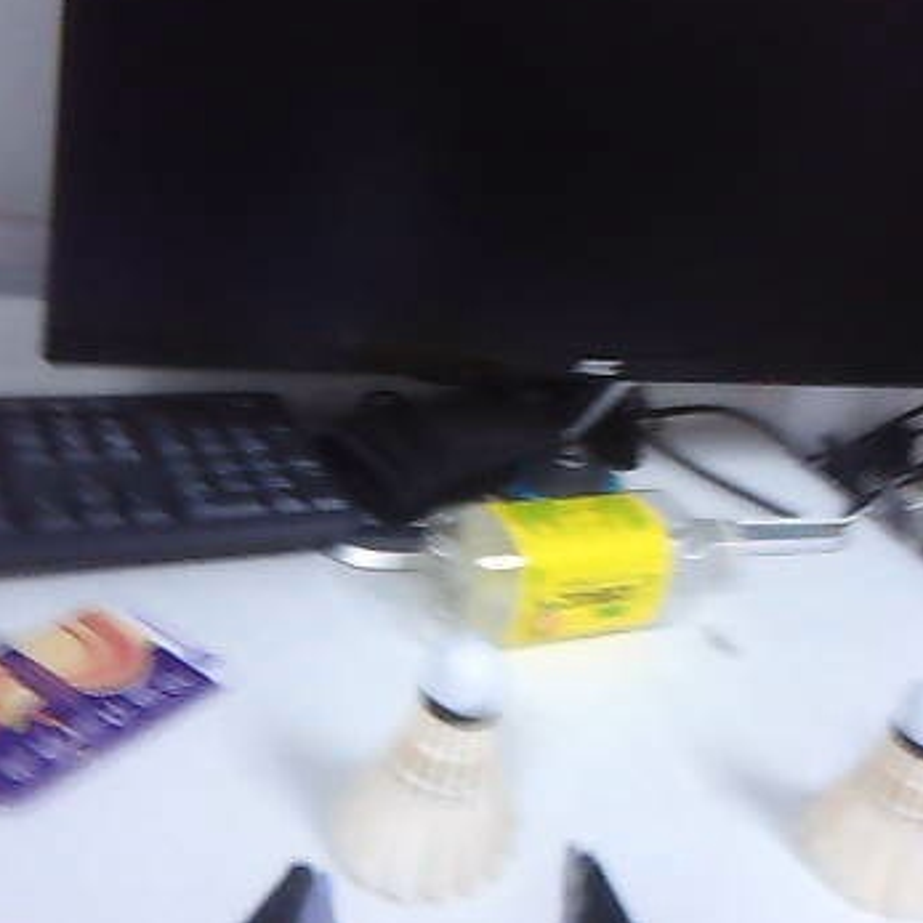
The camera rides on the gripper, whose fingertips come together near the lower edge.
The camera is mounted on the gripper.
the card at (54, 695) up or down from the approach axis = down
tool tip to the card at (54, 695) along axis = 10.8 inches
